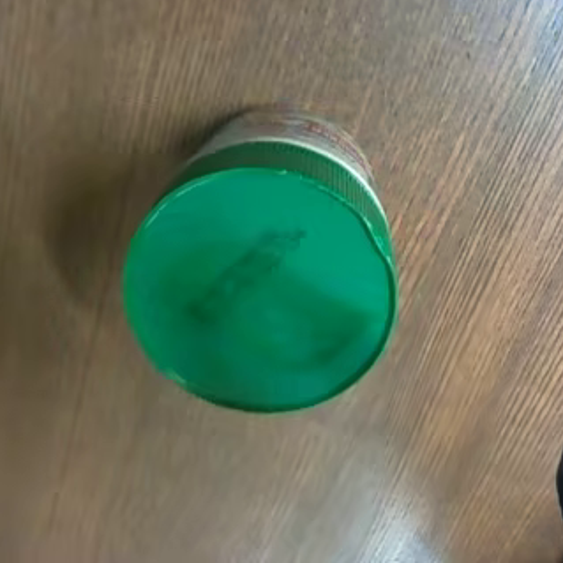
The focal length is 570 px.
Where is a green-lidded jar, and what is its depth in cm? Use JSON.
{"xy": [262, 270], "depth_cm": 13.3}
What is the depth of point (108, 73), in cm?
20.1
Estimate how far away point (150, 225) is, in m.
0.131
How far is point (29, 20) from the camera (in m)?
0.197
